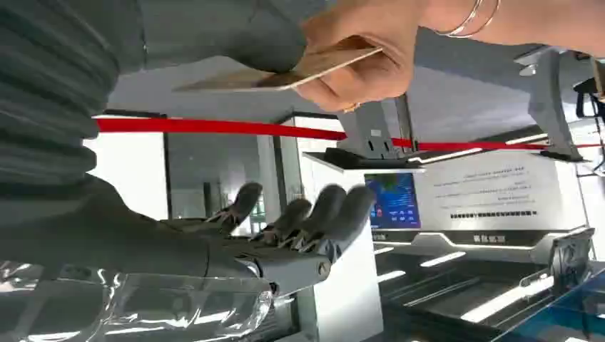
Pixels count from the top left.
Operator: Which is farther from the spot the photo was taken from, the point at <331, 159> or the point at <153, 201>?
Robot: the point at <153, 201>
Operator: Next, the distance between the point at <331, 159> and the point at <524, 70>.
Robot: 2.70 m
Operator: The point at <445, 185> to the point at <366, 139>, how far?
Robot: 6.14 m
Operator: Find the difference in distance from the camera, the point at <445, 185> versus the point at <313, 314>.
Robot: 3.43 m
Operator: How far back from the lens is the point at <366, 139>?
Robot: 1.31 m
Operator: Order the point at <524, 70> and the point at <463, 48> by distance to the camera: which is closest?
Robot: the point at <463, 48>
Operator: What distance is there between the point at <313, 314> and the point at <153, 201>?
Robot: 2.02 m
